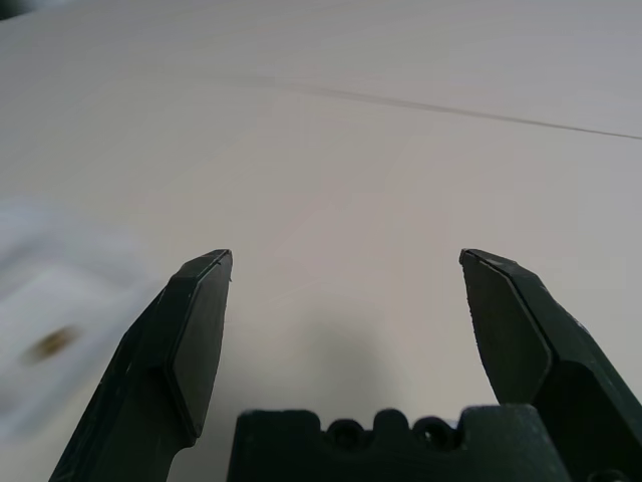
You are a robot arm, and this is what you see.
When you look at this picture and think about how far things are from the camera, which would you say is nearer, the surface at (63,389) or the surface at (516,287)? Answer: surface at (516,287)
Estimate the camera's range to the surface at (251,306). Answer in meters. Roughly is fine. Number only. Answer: 0.22
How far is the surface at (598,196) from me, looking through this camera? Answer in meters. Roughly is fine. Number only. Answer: 0.27
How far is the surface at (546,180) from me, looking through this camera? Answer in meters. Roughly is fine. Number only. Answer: 0.29
